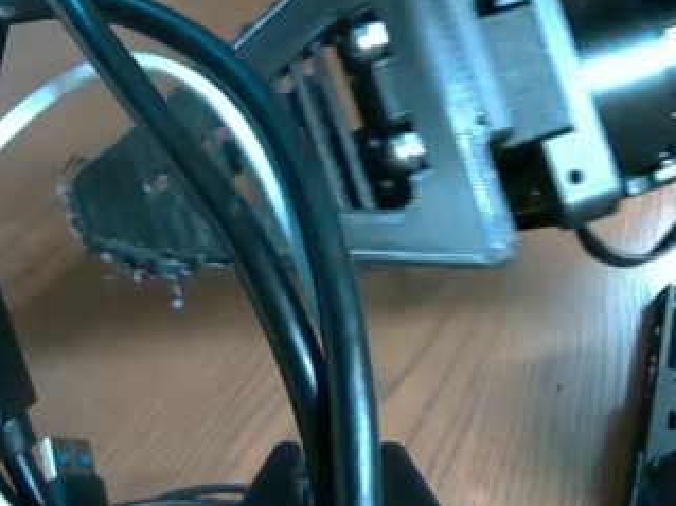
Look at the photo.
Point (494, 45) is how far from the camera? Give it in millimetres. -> Close to 130 mm.
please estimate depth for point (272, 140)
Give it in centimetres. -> It's 9.4 cm away.
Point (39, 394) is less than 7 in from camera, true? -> No
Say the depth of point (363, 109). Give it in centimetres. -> That's 13.5 cm.
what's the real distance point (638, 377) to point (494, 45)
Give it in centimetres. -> That's roughly 46.1 cm.
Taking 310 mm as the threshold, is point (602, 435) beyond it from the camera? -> Yes
